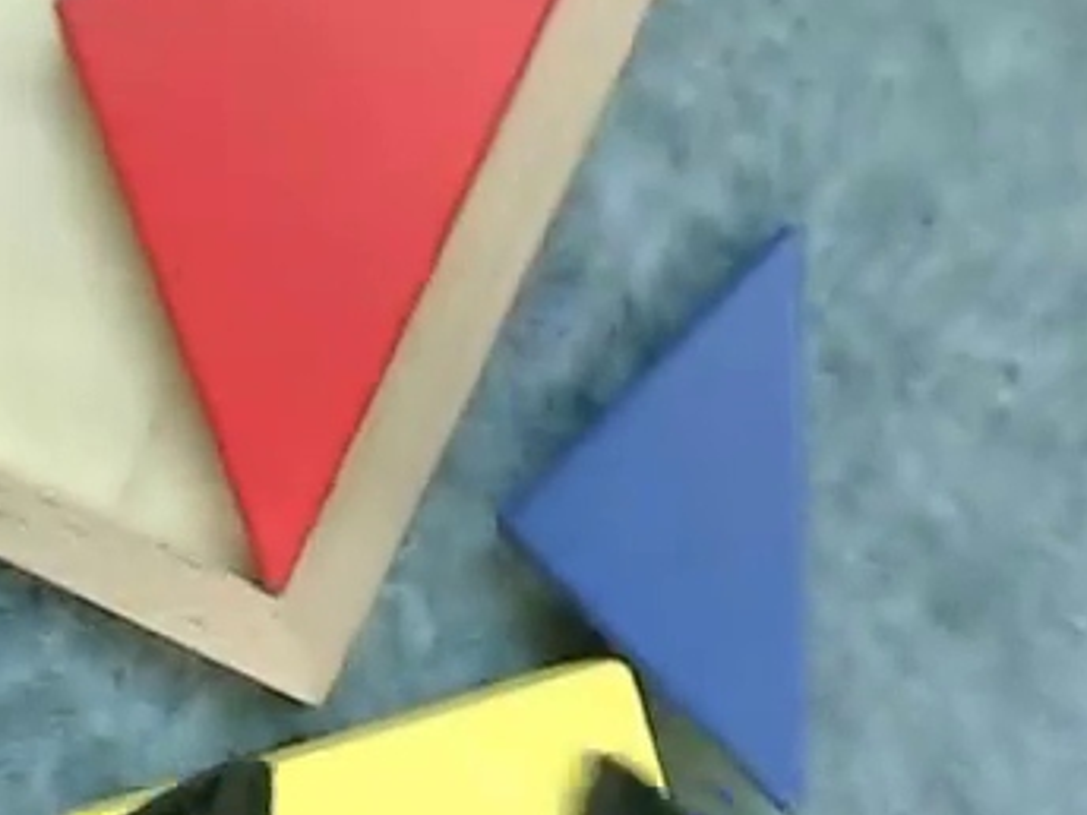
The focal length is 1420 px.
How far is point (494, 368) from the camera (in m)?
0.17
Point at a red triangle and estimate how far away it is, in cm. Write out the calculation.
Location: (304, 74)
Edge pixels: (57, 3), (462, 188)
Apparent size = √((462 - 57)² + (188 - 3)²) = 445 px
Physical size ≈ 4.8 cm
Depth = focal length · physical size / apparent size = 1420 · 4.8 / 445 = 15.3 cm
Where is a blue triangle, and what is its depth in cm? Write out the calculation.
Location: (668, 519)
Edge pixels: (507, 519), (804, 519)
Apparent size = 804 - 507 = 297 px
Physical size ≈ 3.2 cm
Depth = focal length · physical size / apparent size = 1420 · 3.2 / 297 = 15.3 cm
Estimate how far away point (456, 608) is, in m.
0.17
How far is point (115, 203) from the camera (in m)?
0.16
